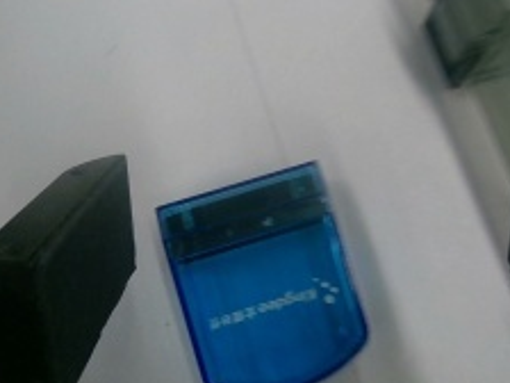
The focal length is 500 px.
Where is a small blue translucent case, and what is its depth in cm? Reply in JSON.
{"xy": [267, 274], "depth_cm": 14.0}
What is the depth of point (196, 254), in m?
0.14
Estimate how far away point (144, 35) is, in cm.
18.7
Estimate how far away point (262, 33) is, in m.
0.19
